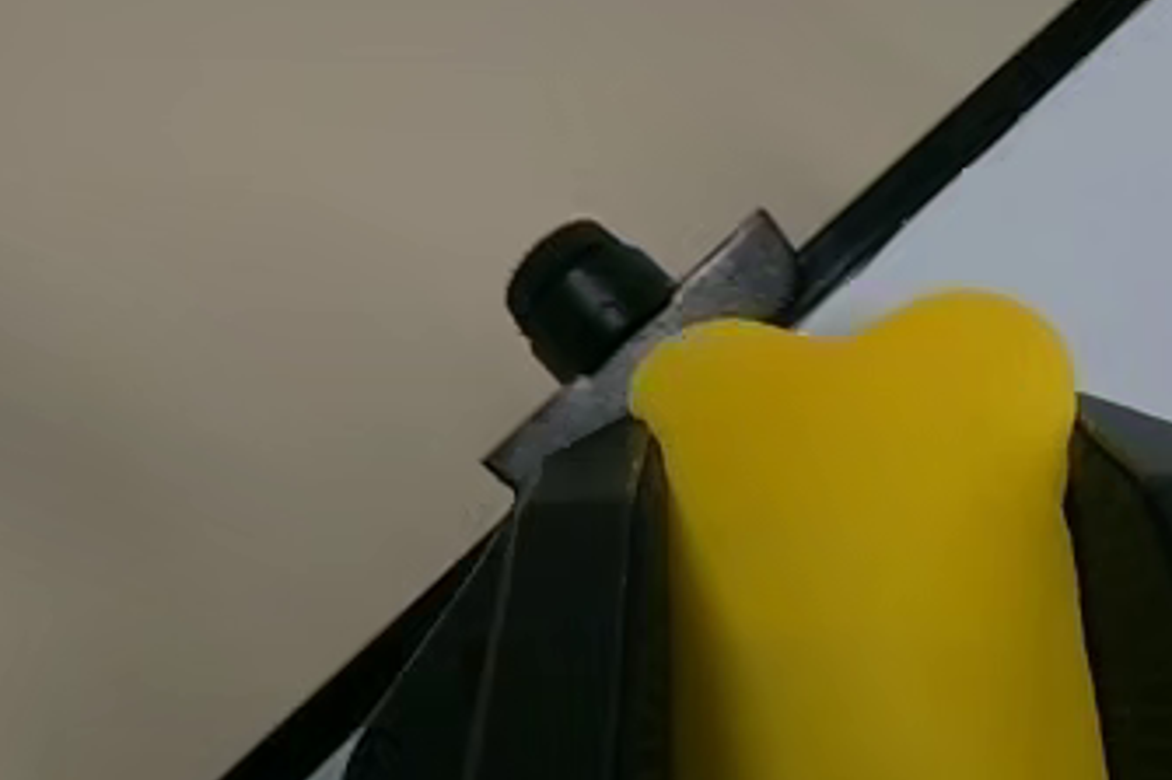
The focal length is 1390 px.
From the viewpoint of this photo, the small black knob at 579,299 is 12cm away.
